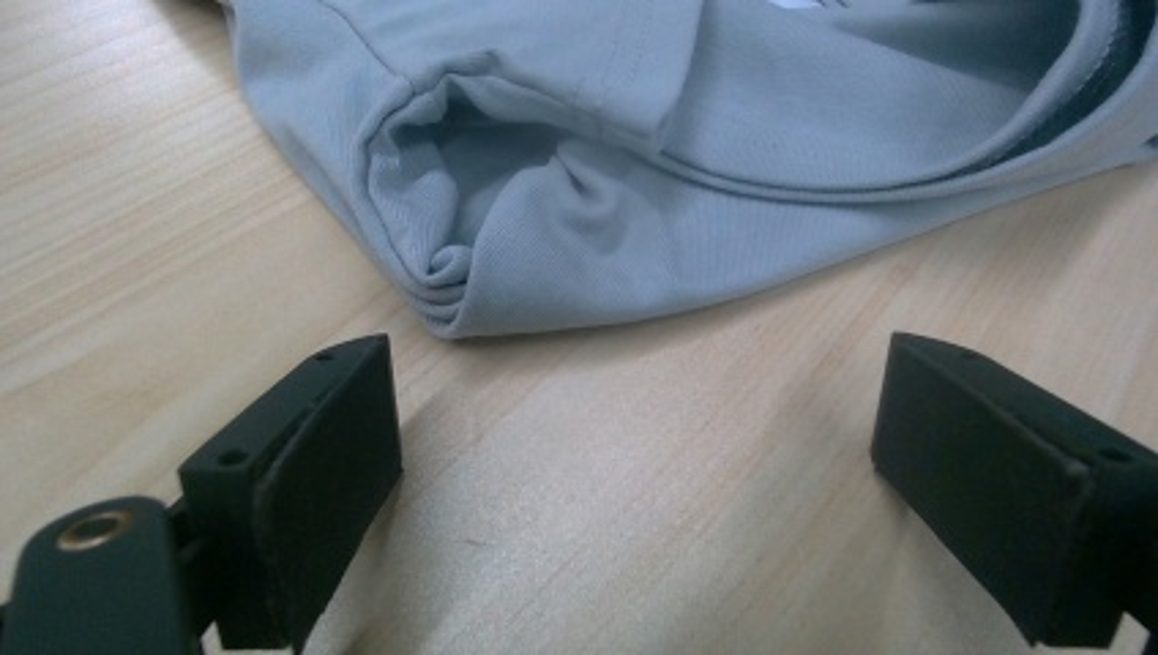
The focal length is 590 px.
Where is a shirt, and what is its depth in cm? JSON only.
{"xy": [574, 233], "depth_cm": 11.2}
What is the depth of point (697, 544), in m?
0.092
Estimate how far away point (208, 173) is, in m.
0.142
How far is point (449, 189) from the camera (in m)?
0.103
